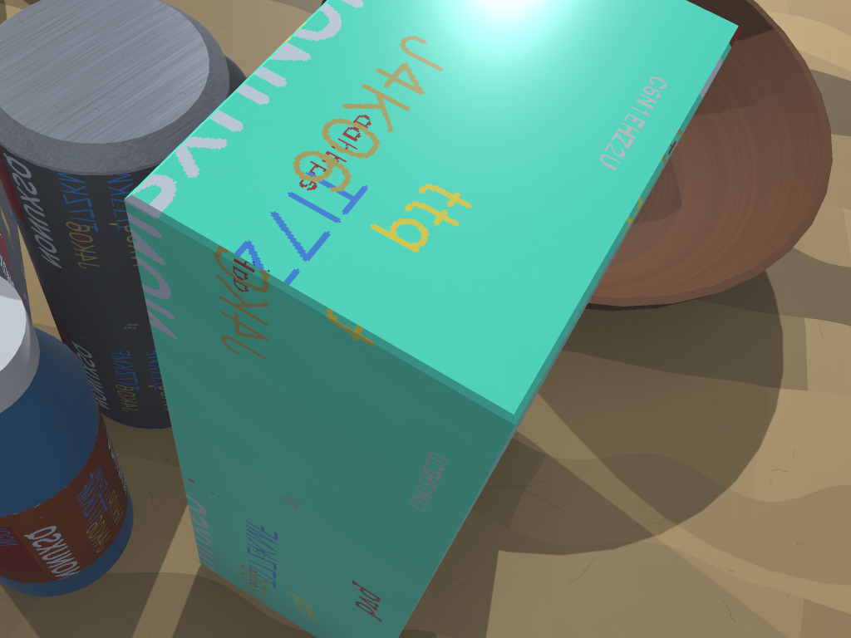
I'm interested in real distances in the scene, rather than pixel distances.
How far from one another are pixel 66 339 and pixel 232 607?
9.1 cm

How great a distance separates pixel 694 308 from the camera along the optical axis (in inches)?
13.87

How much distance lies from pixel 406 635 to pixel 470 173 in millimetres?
179

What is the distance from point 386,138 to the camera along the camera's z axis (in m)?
0.139

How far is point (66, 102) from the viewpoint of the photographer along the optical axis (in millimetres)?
188

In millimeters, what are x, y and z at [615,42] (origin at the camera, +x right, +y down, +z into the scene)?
(32, -47, 158)

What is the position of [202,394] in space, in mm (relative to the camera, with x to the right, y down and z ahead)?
(-41, 14, 169)

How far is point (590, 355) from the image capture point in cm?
33.5

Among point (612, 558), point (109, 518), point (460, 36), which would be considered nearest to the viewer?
point (460, 36)

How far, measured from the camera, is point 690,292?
0.295 meters

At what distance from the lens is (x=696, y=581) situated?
29.7 centimetres

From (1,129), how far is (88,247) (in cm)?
3.3

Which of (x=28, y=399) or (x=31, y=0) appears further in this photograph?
(x=31, y=0)

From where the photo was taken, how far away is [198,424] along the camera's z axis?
0.598 ft

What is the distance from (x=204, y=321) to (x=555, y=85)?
68 mm

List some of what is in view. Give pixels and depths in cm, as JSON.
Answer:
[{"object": "box", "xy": [395, 272], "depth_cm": 12.7}]

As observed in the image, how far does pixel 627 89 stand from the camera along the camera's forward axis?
0.152 meters

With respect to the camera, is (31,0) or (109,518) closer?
(109,518)
